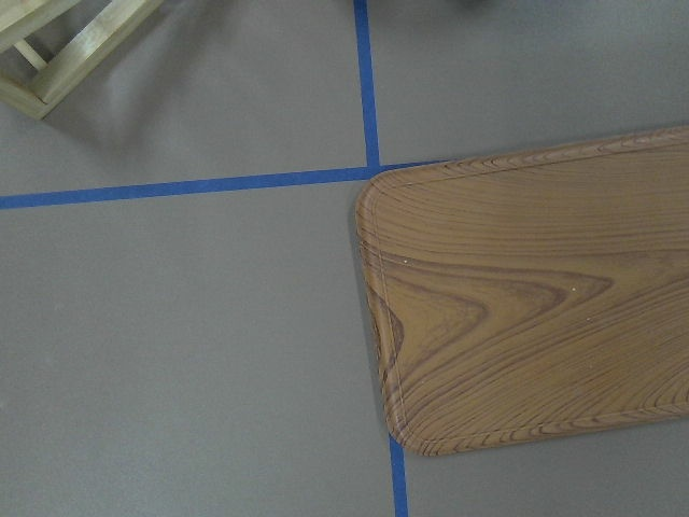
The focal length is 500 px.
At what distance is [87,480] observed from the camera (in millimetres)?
385

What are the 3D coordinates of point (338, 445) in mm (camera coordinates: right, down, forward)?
(-5, 141, 384)

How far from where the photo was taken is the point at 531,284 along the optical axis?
374 mm

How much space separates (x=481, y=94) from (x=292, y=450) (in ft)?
1.021

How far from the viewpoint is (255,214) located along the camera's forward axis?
38.8 centimetres

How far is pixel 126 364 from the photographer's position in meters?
0.387

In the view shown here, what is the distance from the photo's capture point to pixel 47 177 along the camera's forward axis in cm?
38.8

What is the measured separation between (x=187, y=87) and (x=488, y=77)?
0.765 feet

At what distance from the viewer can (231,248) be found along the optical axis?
387mm

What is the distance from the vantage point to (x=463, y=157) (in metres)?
0.387

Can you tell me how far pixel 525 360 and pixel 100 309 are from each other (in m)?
0.326

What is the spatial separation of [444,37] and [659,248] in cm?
22.9

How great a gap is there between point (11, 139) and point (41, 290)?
120mm

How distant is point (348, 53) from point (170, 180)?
169 mm

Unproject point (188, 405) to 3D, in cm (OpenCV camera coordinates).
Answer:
(-12.0, 11.1, 38.6)

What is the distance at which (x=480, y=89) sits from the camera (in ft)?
1.273

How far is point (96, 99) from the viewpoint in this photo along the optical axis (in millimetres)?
389

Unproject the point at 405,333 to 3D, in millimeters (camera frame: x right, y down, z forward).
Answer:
(45, 54, 374)
